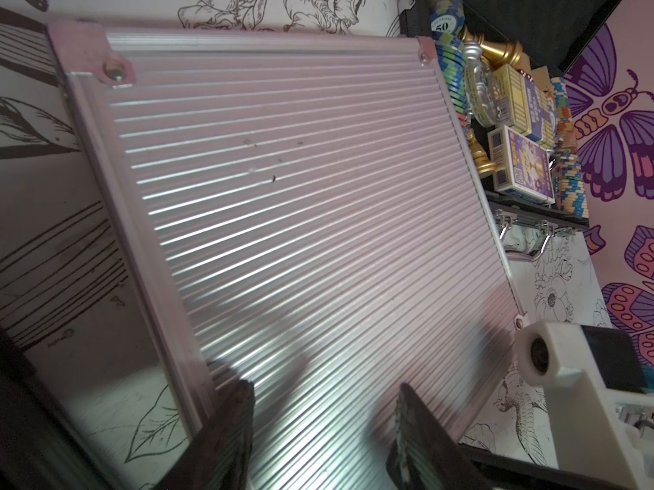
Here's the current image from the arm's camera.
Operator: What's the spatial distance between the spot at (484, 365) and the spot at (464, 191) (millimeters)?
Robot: around 100 millimeters
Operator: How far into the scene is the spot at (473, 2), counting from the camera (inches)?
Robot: around 11.6 inches
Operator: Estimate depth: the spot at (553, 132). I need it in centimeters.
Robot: around 37.0 centimeters
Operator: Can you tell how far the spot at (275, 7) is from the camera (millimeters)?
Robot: around 204 millimeters
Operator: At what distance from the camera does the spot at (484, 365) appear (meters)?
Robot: around 0.166 meters
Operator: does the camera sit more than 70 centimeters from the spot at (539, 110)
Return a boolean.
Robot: false
